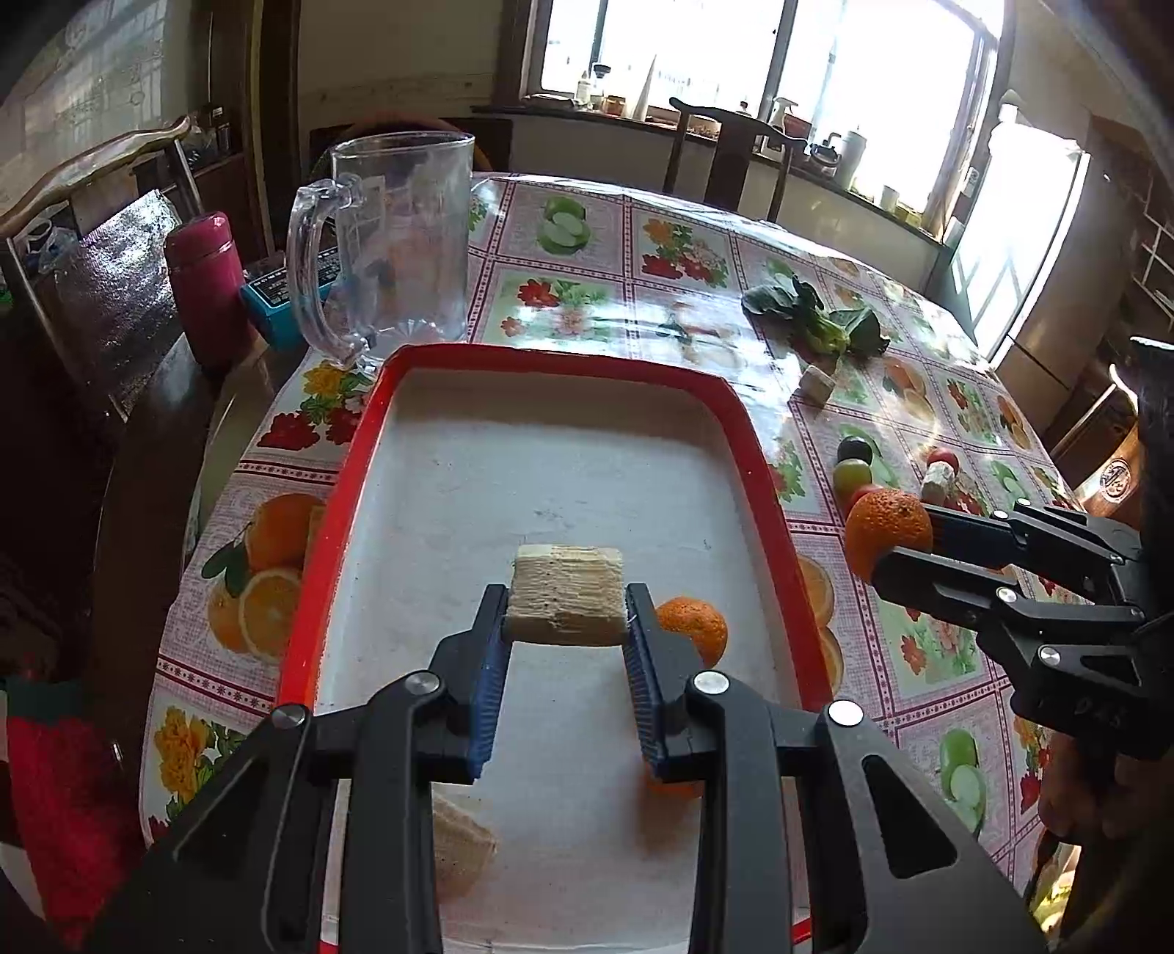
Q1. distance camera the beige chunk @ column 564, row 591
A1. It's roughly 10.6 cm from the lens.

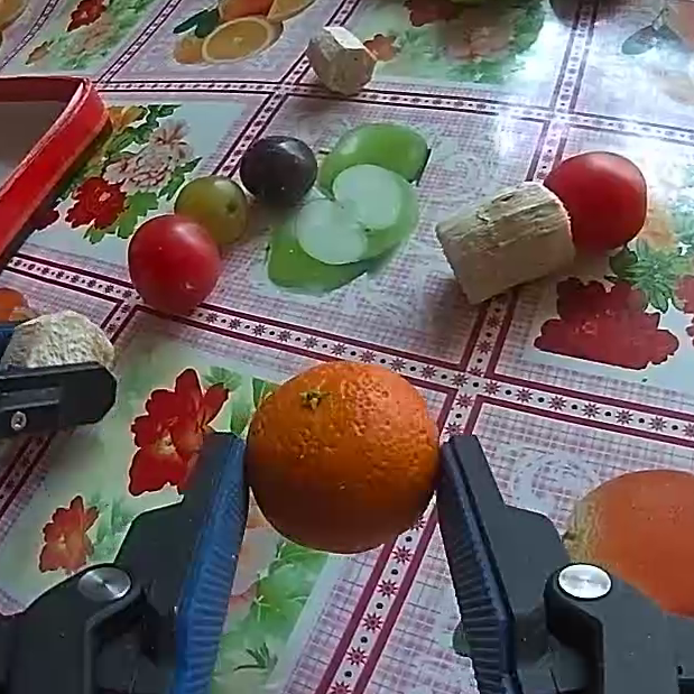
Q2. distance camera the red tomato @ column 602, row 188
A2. It's roughly 19.3 cm from the lens.

